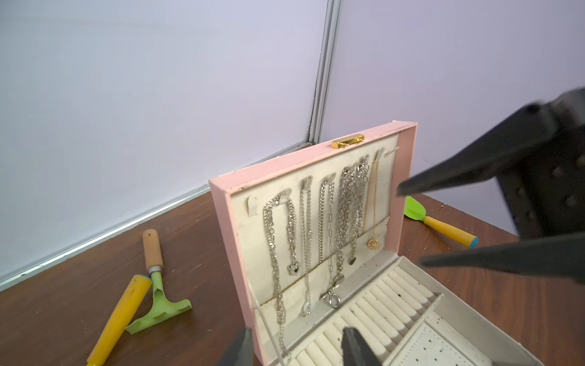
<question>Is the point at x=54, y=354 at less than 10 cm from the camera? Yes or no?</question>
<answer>no</answer>
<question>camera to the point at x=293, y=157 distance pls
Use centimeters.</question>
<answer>Maybe 19.5 cm.</answer>
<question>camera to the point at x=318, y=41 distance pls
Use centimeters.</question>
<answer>Maybe 65.3 cm.</answer>
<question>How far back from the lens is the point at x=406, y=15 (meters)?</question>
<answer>It's about 0.534 m away.</answer>
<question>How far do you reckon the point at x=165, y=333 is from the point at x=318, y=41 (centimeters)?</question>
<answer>Approximately 70.2 cm.</answer>
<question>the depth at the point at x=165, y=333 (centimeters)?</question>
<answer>Roughly 28.2 cm.</answer>
